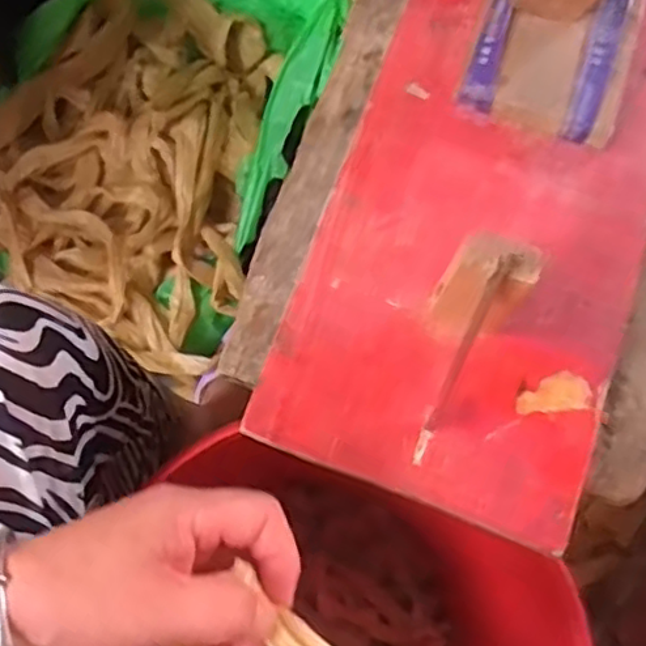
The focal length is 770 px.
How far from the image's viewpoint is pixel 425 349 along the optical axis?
0.410 meters

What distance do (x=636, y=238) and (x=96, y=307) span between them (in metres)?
0.523

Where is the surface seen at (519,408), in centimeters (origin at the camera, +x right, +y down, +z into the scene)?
(9.9, 4.4, 40.7)

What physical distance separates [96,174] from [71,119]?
9.3 cm

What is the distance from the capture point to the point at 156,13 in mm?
961

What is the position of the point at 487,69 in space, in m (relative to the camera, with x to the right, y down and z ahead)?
(0.089, -0.140, 0.445)

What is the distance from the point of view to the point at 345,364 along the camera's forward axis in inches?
16.06

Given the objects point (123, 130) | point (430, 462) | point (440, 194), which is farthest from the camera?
point (123, 130)

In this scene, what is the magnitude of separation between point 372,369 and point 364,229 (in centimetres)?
7.9

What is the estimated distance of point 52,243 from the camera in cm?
80.7

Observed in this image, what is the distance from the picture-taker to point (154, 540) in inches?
10.82

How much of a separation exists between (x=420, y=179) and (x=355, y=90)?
74 mm

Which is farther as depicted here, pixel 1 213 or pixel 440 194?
pixel 1 213

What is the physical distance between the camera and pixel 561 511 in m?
0.391

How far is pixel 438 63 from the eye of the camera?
1.527ft

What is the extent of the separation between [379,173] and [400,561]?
424mm

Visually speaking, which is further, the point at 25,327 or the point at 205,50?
the point at 205,50

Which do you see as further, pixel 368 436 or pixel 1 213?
pixel 1 213

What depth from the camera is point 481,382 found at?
0.408m

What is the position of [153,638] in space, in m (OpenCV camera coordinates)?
(-0.060, 0.112, 0.265)

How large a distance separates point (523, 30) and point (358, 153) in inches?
4.53

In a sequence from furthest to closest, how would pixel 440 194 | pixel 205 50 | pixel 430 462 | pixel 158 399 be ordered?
pixel 205 50 → pixel 158 399 → pixel 440 194 → pixel 430 462

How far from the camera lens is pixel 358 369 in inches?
16.05
